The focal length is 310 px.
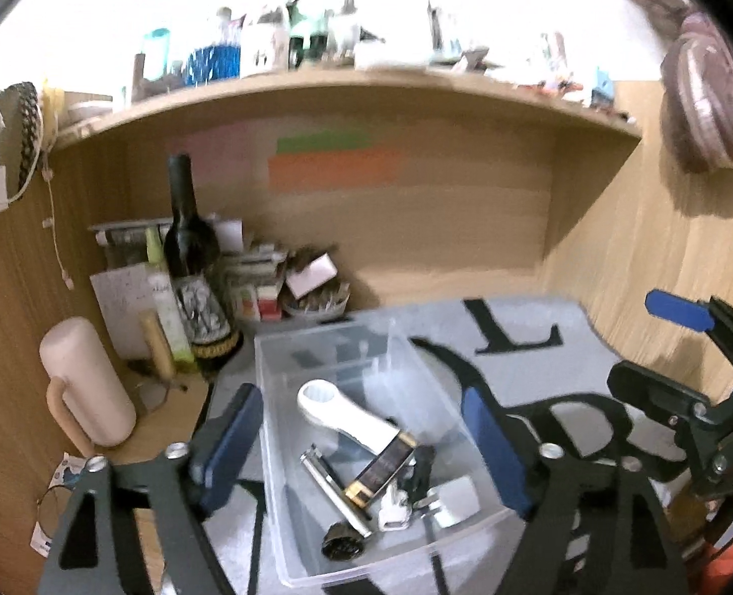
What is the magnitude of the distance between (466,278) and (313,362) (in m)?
0.360

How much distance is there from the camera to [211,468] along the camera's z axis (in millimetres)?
66

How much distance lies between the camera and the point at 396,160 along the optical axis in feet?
1.529

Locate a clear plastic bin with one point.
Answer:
(470,527)

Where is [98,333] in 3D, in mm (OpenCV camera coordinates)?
(-373, 46, 309)

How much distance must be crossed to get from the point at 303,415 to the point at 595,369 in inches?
16.27

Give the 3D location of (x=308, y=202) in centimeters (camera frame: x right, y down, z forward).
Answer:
(-9.3, -15.3, 47.9)

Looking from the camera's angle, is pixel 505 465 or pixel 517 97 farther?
pixel 517 97

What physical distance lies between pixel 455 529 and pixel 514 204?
536 mm

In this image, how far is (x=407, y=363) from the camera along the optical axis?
326mm

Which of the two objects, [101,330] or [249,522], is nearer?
[249,522]

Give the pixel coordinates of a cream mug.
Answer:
(86, 384)

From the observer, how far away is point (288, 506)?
0.220 metres

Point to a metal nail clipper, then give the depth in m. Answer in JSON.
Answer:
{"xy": [332, 486], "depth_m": 0.233}

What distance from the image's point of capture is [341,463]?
26.7 centimetres

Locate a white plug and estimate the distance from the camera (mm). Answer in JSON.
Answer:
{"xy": [457, 497], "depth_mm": 199}

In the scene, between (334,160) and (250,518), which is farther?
(334,160)

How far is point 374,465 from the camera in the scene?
240 mm

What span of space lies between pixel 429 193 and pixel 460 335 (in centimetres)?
24.2

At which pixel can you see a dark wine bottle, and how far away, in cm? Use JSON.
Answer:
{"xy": [193, 267], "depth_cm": 30.6}

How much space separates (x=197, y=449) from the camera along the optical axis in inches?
2.77

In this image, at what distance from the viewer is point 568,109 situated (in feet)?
0.811
